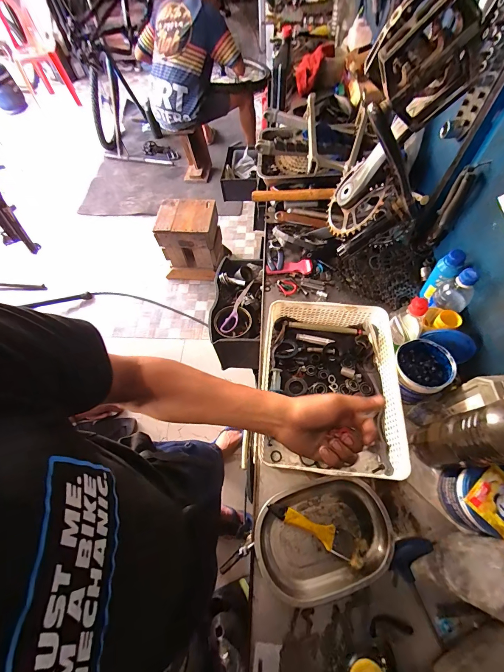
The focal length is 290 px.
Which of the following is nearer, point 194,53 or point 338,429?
point 338,429

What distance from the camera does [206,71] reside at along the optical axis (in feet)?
5.832

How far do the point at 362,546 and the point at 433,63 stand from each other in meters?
0.655

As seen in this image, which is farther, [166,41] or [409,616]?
[166,41]

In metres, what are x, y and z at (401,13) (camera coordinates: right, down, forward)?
(0.156, -0.338, 0.304)

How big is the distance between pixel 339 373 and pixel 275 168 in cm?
64.4

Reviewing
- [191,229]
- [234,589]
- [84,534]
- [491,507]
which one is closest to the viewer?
[84,534]

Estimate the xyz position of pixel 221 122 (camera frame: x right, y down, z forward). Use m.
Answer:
(-0.249, -1.728, 2.346)

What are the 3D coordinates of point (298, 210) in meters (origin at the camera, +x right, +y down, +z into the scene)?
(0.132, -0.361, 0.834)

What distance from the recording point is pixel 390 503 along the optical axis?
0.518 metres

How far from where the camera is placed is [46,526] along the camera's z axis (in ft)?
0.626

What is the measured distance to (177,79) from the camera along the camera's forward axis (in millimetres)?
1711

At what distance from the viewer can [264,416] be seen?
387 mm

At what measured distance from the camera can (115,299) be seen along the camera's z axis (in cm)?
178.7

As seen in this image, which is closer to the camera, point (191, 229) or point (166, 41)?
point (191, 229)

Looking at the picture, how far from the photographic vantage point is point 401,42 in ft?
0.990

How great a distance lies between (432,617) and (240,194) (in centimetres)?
156.5

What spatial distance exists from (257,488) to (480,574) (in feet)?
1.183

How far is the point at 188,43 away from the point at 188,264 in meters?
1.185

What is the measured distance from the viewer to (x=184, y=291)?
1.838 metres

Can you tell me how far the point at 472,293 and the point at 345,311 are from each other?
23.9 cm

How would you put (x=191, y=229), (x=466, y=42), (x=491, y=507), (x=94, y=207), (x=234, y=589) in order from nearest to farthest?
(x=466, y=42)
(x=491, y=507)
(x=234, y=589)
(x=191, y=229)
(x=94, y=207)

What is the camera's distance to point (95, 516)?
9.09 inches
